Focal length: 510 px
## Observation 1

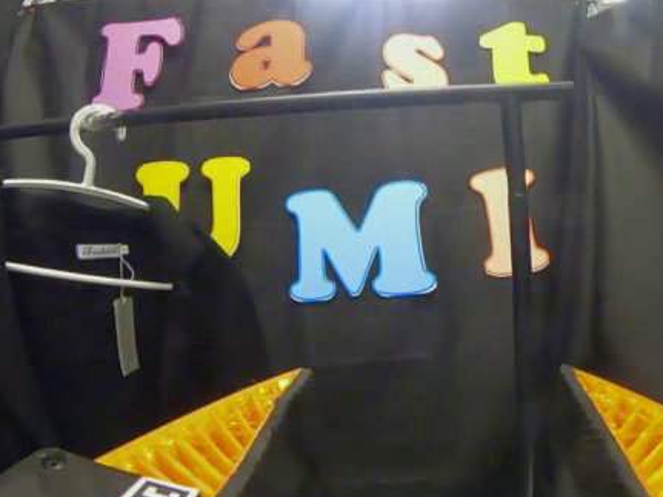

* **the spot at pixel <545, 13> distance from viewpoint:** 116.3 cm
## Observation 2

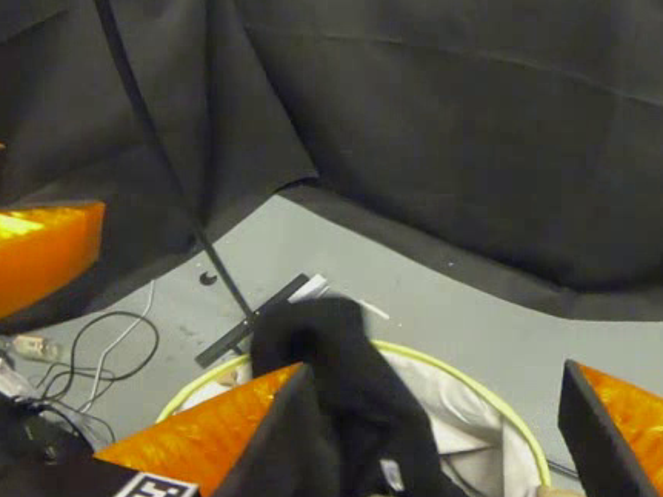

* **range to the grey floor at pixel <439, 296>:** 100.6 cm
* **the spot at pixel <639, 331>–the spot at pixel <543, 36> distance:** 69.4 cm
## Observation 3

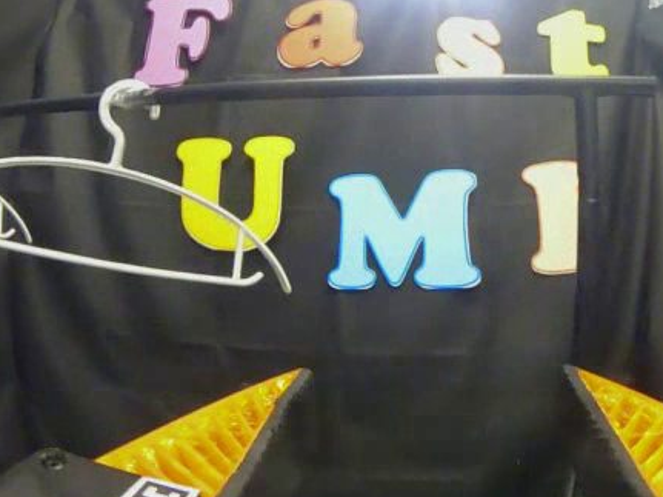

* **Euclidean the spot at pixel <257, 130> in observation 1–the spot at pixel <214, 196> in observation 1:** 20.8 cm
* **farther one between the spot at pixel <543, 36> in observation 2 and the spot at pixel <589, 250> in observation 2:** the spot at pixel <589, 250> in observation 2
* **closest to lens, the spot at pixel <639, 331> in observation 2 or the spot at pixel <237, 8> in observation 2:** the spot at pixel <639, 331> in observation 2
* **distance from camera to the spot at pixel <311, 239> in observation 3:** 110.8 cm
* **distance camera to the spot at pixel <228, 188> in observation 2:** 127.6 cm
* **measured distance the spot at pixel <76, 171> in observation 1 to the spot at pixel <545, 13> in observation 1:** 140.7 cm
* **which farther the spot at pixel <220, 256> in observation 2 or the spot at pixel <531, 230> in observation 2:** the spot at pixel <220, 256> in observation 2
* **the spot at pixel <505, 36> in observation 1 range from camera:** 115.9 cm
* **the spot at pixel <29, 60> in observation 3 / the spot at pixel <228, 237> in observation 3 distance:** 88.9 cm
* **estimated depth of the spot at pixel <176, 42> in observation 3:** 120.6 cm
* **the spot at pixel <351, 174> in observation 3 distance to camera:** 110.5 cm
